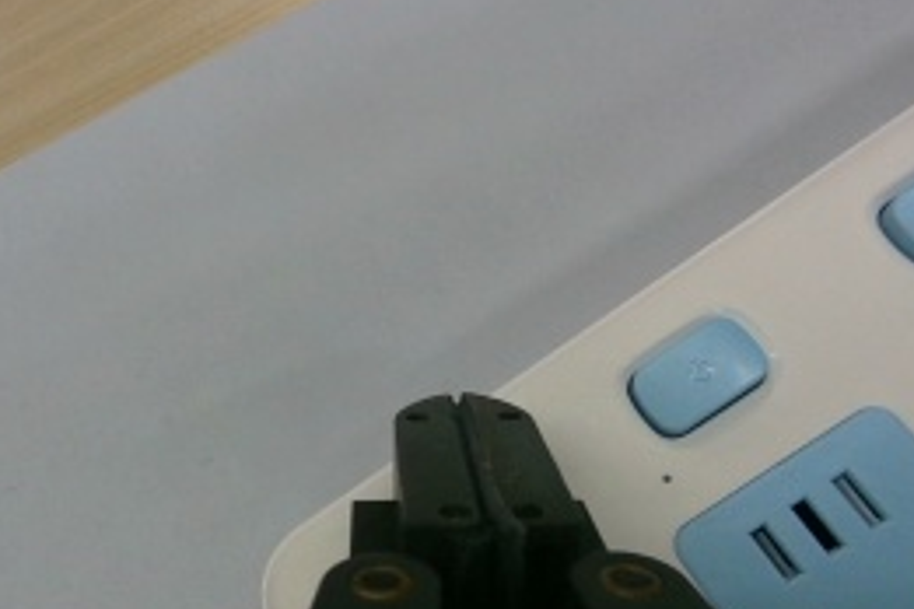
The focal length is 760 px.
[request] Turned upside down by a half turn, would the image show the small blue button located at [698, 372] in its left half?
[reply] yes
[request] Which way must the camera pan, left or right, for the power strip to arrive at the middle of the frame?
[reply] right
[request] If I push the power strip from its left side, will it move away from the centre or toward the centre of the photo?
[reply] away from the centre
